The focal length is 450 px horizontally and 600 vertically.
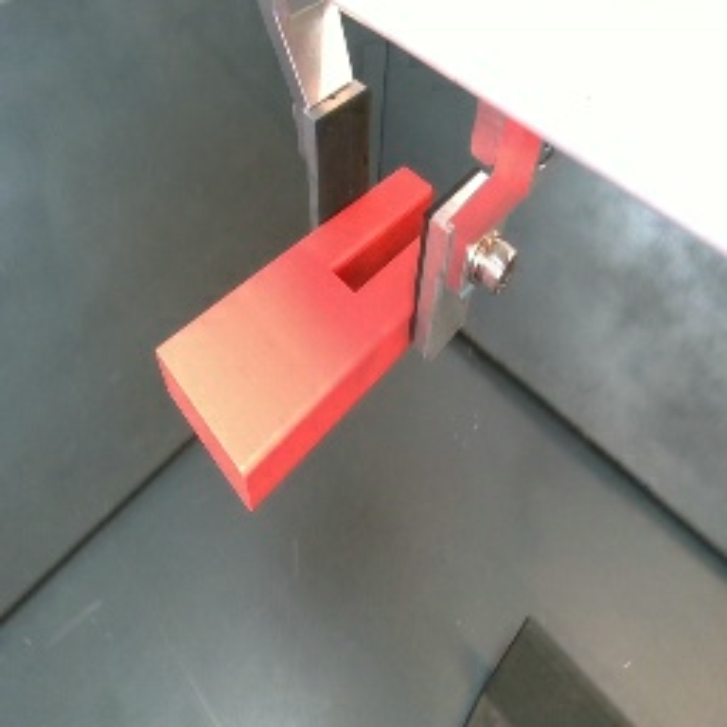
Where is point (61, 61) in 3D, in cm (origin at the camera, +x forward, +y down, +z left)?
(24.7, -12.9, 16.5)

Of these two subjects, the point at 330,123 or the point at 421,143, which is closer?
the point at 330,123

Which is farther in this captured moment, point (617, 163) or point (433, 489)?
point (433, 489)

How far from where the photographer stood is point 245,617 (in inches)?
9.87

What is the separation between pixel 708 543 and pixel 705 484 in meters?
0.030

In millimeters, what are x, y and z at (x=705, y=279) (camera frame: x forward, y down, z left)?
(274, -41, -219)

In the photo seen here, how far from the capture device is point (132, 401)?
27.3 cm

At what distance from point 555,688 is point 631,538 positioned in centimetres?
11.0

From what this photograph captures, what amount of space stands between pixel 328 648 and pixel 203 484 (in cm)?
11.1

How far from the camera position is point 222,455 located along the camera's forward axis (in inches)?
4.25

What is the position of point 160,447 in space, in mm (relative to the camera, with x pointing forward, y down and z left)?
(283, 39, 124)

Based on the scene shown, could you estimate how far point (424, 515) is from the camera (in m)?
0.283

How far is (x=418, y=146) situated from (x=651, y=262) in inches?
7.10

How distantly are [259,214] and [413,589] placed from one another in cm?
21.4

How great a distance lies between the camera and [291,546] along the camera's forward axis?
27.0cm

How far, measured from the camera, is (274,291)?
132 mm

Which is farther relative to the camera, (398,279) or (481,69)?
(398,279)

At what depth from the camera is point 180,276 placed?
0.286 m

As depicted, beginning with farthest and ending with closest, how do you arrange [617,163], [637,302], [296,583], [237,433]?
[637,302]
[296,583]
[237,433]
[617,163]

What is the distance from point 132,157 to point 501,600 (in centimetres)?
29.8

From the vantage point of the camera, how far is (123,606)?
0.251 meters

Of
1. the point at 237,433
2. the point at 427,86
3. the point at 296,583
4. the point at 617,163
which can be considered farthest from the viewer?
the point at 427,86

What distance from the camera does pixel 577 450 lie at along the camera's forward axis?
0.309 m
